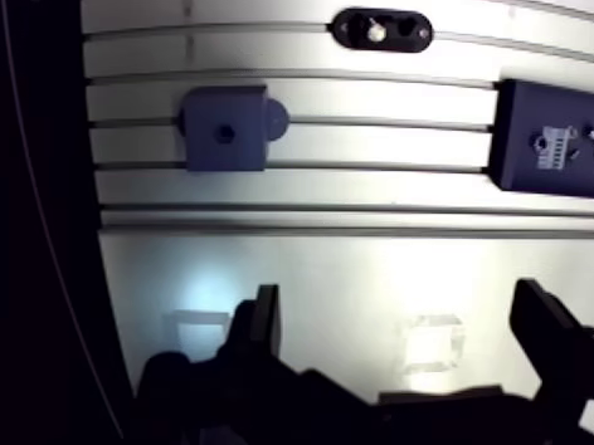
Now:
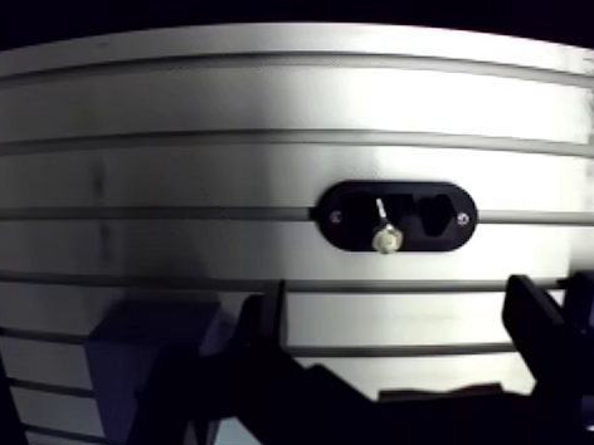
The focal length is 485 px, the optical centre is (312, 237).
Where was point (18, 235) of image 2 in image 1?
[120, 48]
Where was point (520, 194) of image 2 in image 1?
[462, 22]
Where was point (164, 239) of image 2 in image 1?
[231, 44]
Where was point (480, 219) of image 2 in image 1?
[435, 37]
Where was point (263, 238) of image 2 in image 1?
[295, 43]
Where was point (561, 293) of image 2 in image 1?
[495, 94]
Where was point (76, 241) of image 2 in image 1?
[166, 49]
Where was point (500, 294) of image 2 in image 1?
[451, 87]
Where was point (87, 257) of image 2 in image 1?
[174, 58]
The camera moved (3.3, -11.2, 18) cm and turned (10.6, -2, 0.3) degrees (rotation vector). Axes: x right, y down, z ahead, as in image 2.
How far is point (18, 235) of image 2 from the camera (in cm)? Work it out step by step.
Match in image 1: (120, 48)
Lens distortion: too large to triangulate
Estimated depth: about 31.7 cm
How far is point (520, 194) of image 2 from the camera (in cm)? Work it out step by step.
Match in image 1: (462, 22)
Lens distortion: too large to triangulate
Estimated depth: about 30.8 cm
